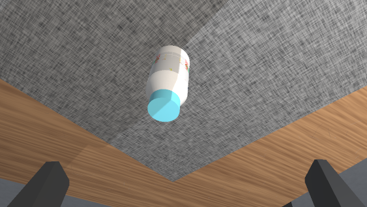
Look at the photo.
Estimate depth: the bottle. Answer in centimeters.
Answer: about 23.1cm
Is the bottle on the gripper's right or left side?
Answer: left
